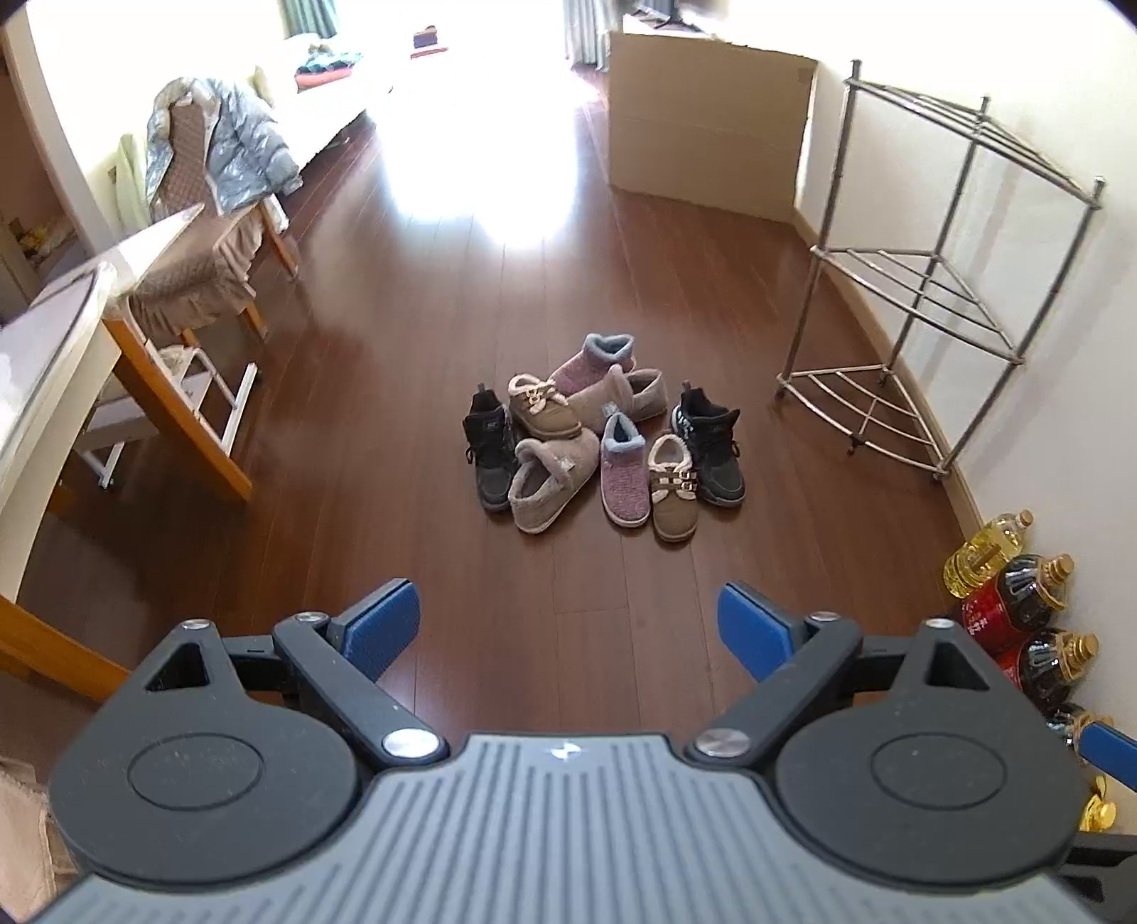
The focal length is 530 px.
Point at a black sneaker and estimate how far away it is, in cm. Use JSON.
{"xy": [704, 425], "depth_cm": 108.7}
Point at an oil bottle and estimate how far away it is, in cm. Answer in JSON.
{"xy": [1000, 540], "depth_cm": 80.2}
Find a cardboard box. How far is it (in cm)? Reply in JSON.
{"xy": [704, 116], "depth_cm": 164.2}
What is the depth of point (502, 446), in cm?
115.2
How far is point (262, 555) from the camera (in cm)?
114.2
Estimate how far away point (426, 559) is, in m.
1.12
